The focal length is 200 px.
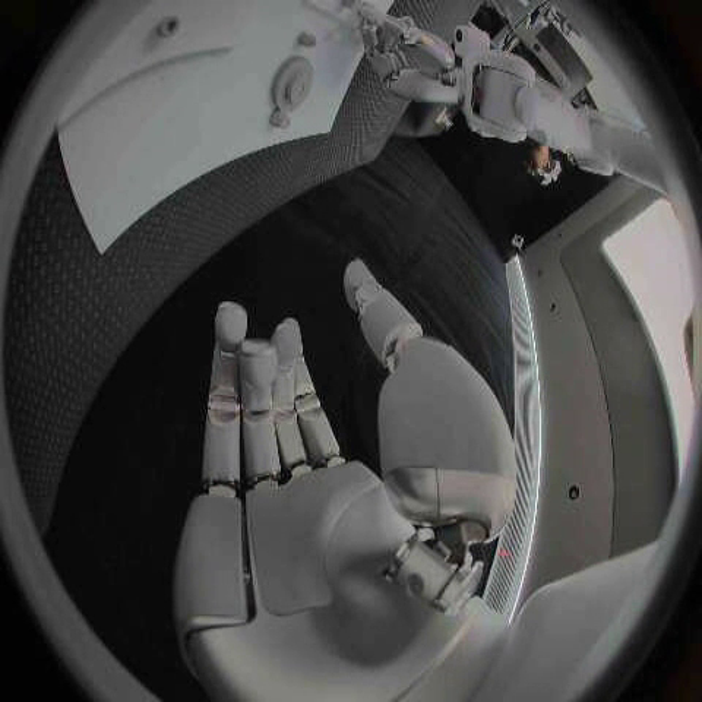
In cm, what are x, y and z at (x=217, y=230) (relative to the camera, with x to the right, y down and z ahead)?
(-19.3, -14.4, 23.8)

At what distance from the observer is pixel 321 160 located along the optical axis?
35.4 centimetres

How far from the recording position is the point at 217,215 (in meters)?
0.219

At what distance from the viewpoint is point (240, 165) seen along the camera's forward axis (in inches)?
7.66

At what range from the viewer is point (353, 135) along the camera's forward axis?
0.378 metres

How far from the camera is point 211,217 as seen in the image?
0.210 metres

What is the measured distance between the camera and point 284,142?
9.01 inches

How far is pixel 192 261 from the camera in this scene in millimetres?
226

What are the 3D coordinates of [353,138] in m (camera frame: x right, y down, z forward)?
(0.021, -0.431, 0.390)

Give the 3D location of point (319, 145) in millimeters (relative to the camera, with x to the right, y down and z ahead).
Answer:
(-51, -325, 309)

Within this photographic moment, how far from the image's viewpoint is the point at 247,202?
10.21 inches

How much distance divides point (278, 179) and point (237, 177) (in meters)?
0.101

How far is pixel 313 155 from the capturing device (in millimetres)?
321
